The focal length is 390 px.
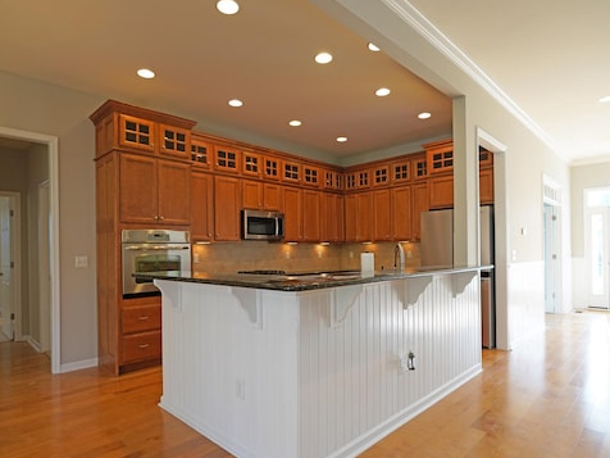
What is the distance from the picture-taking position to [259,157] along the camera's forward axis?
18.7 feet

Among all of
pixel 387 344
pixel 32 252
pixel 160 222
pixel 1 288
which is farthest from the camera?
pixel 1 288

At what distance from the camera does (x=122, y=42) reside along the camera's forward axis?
3264mm

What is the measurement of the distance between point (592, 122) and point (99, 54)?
6282 mm

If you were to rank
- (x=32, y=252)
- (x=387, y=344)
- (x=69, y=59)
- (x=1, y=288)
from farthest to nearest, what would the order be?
(x=1, y=288), (x=32, y=252), (x=69, y=59), (x=387, y=344)

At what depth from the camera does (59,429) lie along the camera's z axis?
2585 mm

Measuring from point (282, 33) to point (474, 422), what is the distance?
10.7 feet

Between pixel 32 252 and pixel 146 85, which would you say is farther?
pixel 32 252

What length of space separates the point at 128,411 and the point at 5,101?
316 centimetres

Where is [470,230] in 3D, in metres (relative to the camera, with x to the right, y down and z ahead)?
(1.62, 0.02, 3.81)

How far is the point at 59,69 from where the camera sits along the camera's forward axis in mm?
3713

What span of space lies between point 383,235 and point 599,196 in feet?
15.8

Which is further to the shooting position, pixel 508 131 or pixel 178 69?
pixel 508 131

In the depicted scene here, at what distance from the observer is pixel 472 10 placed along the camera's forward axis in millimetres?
2957

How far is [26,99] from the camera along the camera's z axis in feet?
12.6

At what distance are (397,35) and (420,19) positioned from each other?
0.33 m

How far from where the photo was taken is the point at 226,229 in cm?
522

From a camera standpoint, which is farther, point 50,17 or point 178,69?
point 178,69

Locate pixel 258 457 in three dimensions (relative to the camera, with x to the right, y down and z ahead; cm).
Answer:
(-26, 129, 211)

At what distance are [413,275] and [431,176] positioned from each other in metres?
3.27

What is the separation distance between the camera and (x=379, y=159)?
22.6ft

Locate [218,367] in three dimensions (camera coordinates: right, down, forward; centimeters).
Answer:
(-56, 89, 243)

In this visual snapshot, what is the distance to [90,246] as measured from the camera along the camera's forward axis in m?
4.19
